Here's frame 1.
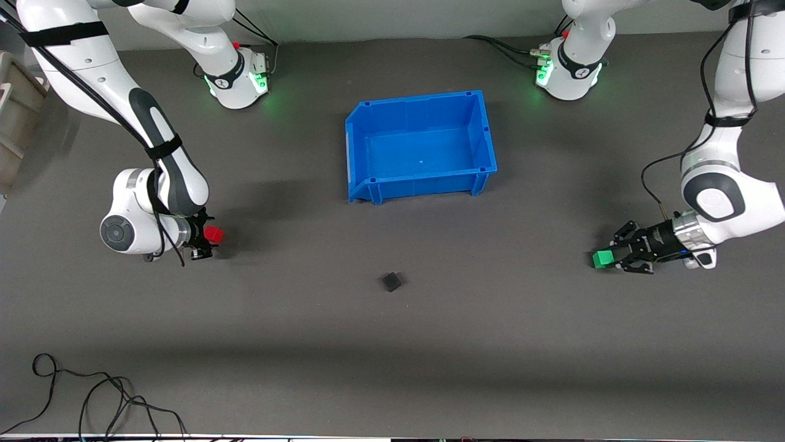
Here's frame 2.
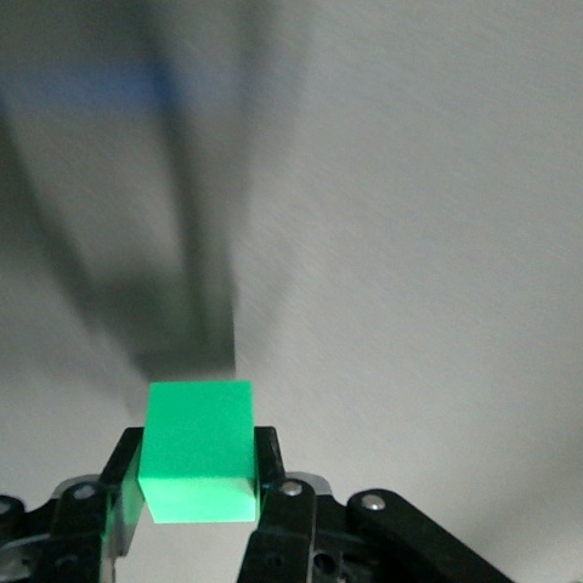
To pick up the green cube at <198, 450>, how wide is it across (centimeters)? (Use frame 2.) 3.3
